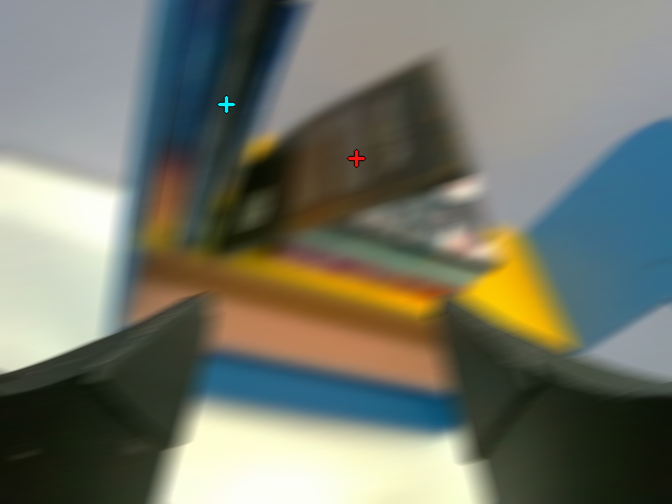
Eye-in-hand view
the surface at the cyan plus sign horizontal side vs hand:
left
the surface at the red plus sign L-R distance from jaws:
0.021 m to the right
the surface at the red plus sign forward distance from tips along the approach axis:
0.188 m
